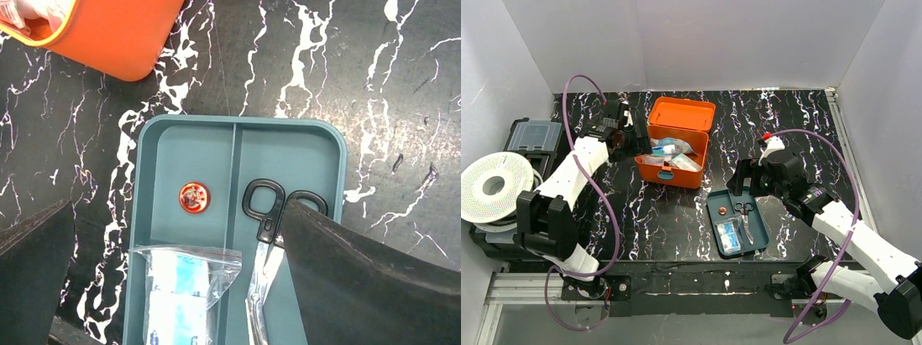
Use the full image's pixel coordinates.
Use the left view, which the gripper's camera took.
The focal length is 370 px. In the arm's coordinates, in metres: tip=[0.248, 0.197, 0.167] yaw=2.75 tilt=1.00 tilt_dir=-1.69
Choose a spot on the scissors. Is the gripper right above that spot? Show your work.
Scissors: at (266, 241)
Going straight down, the gripper lands at: (249, 196)
Gap right in the image ≈ 0.011 m
Gap up in the image ≈ -0.034 m
Image right, in the arm's axes = (cos(yaw), sin(yaw)) = (cos(2.75), sin(2.75)) = (-0.924, 0.382)
Image up, in the arm's axes = (-sin(yaw), cos(yaw)) = (-0.382, -0.924)
Move = gap right × image right + gap up × image up = 0.011 × (-0.924, 0.382) + (-0.034) × (-0.382, -0.924) = (0.003, 0.036) m
Goal = tip + move = (0.248, 0.197) + (0.003, 0.036) = (0.251, 0.233) m
Length of the move = √(0.003² + 0.036²) = 0.036 m
Lined up (within 0.02 m)? 0.036 ≥ 0.02, so no
